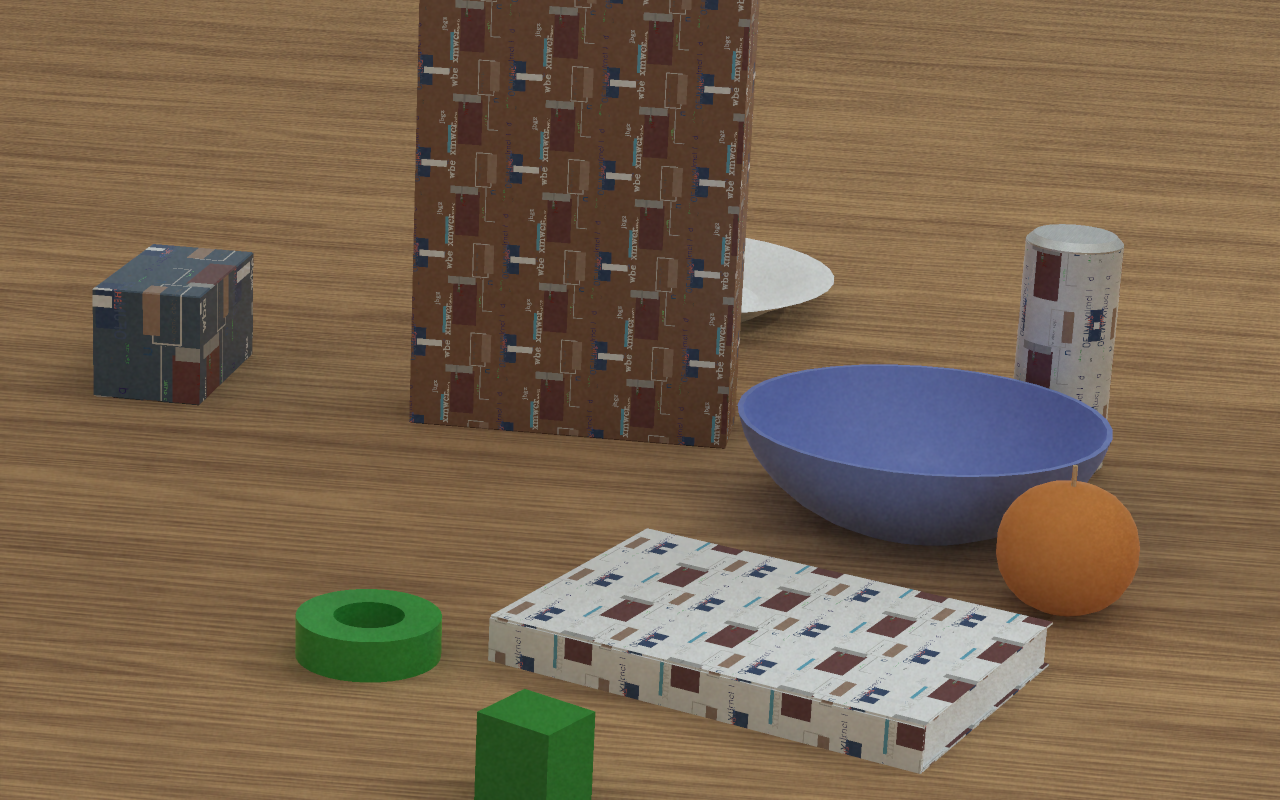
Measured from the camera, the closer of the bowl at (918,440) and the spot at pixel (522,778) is the spot at pixel (522,778).
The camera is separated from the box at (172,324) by 1.61 meters.
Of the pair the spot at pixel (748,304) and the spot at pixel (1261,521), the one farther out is the spot at pixel (748,304).
